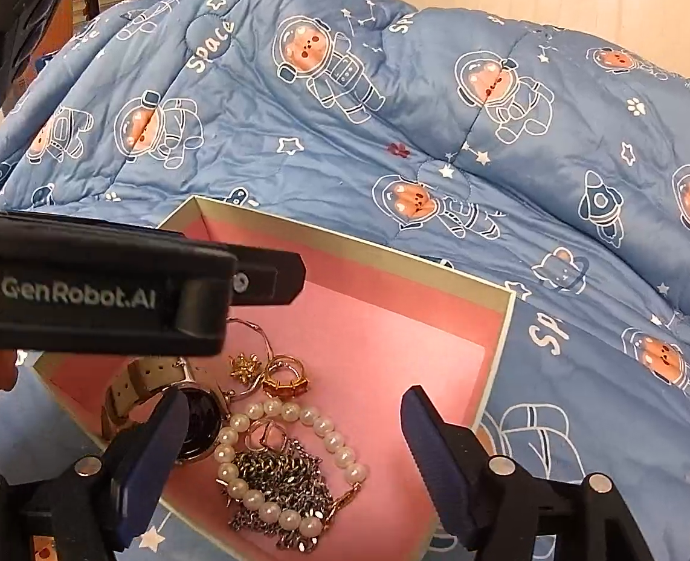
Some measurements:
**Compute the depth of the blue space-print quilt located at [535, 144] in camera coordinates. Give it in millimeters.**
Along the camera's viewing axis, the blue space-print quilt located at [535, 144] is 291 mm out.

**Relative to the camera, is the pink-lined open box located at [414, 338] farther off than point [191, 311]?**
Yes.

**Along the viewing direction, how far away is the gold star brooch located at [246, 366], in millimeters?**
The gold star brooch located at [246, 366] lies at roughly 192 mm from the camera.

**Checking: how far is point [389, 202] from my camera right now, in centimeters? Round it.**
Seen from the camera, point [389, 202] lies at a depth of 33 cm.

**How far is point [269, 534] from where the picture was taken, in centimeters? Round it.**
The z-distance from the camera to point [269, 534] is 13 cm.

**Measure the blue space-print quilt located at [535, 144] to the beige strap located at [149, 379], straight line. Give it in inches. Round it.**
The estimated distance from the beige strap located at [149, 379] to the blue space-print quilt located at [535, 144] is 13 in.

